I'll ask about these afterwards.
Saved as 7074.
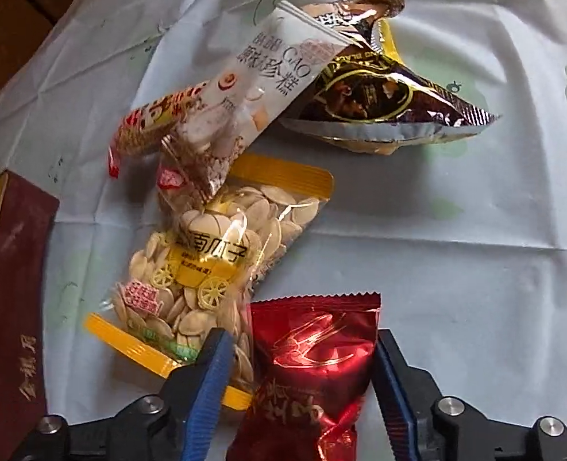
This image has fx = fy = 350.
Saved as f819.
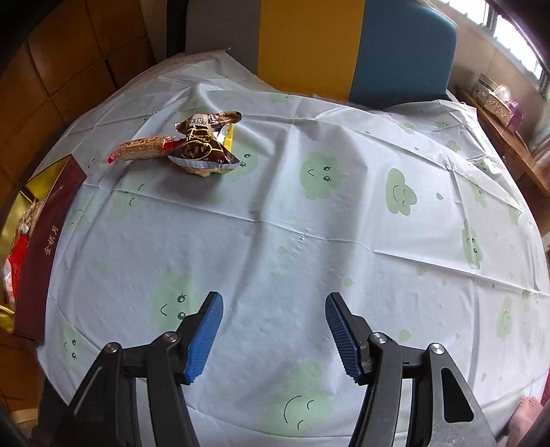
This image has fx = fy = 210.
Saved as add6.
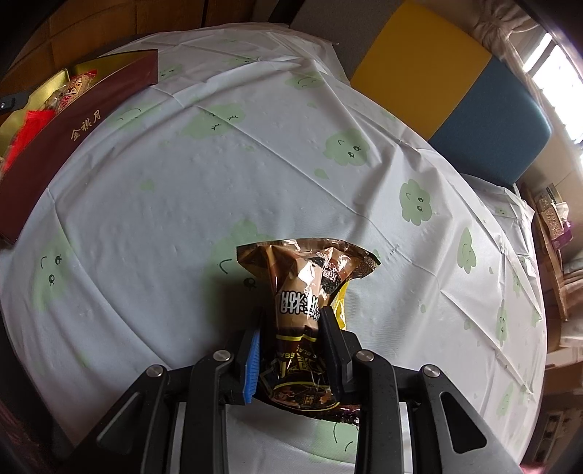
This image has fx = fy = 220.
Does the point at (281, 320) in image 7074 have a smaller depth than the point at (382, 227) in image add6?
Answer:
yes
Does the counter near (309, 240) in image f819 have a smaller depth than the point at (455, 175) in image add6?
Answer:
yes
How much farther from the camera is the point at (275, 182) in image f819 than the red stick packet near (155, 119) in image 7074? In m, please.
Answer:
0.037
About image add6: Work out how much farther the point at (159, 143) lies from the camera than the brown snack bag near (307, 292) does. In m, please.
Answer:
0.046
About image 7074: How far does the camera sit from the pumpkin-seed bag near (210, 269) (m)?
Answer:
0.130
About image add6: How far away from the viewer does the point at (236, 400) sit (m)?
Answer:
0.066
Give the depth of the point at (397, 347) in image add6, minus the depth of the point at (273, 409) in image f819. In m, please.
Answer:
0.022
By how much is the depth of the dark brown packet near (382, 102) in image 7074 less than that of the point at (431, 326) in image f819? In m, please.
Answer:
0.021
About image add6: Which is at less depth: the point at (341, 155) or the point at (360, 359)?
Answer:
point at (360, 359)
